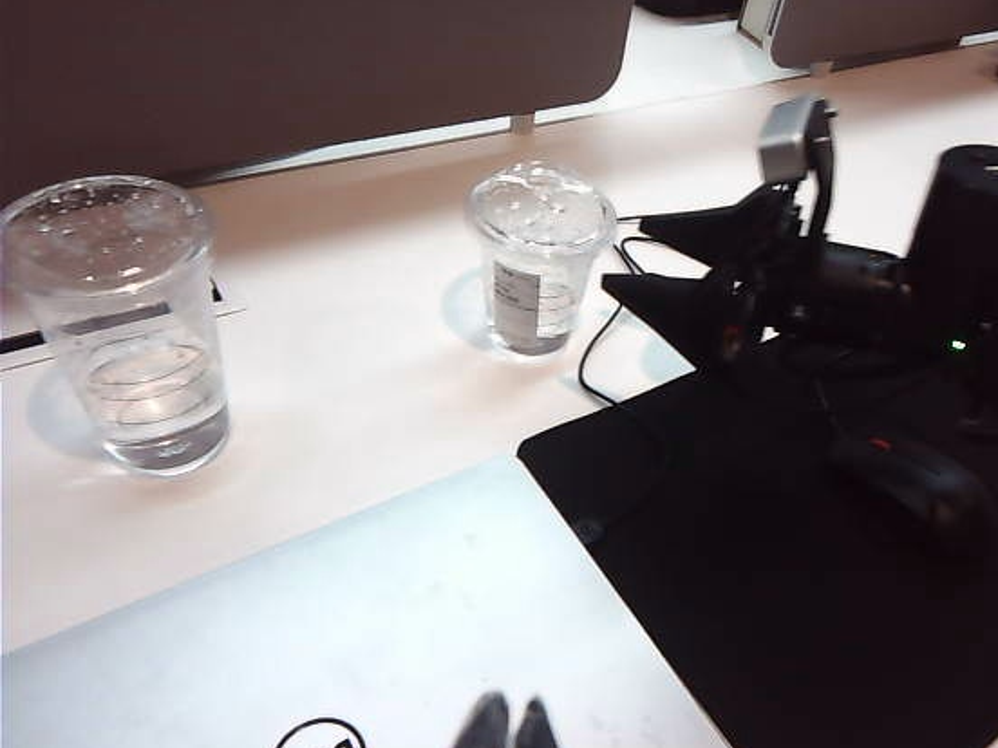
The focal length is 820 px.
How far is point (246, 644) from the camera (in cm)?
38.9
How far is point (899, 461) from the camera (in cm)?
51.8
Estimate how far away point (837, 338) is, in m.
0.47
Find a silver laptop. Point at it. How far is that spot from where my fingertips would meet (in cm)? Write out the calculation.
Where the fingertips would meet: pixel (513, 728), depth ≈ 9.5 cm
Silver laptop: pixel (216, 689), depth ≈ 37.3 cm
Forward = object depth − fingertip depth = 37.3 − 9.5 = 27.8 cm
Right of the fingertips ≈ -16.1 cm
Down from the fingertips ≈ 9.3 cm
Total distance = √(forward² + right² + down²) = √(27.8² + (-16.1)² + 9.3²) = 33.4 cm
